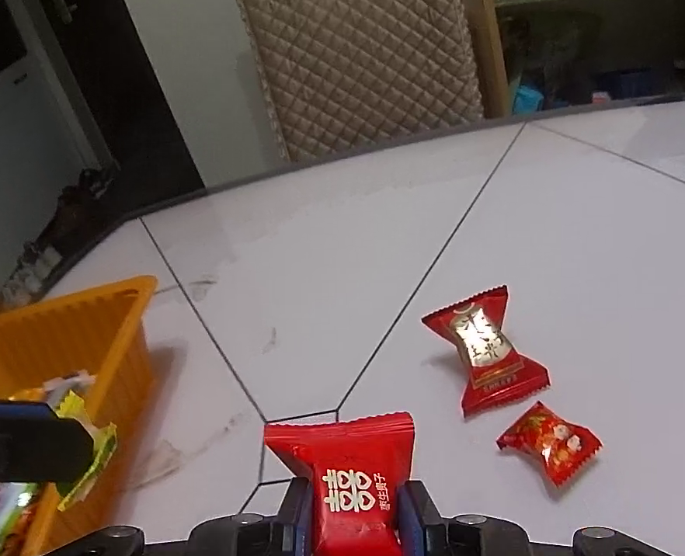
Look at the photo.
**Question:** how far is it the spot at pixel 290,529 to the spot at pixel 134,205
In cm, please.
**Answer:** 278.2 cm

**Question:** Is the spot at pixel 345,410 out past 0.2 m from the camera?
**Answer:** Yes

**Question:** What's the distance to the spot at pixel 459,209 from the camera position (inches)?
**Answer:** 18.5 in, roughly.

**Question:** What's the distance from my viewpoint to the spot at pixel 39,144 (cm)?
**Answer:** The spot at pixel 39,144 sits about 264.2 cm away.

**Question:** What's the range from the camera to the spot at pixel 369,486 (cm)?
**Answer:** It's roughly 13.3 cm from the lens.

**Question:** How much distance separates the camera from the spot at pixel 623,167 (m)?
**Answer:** About 0.463 m from the camera.

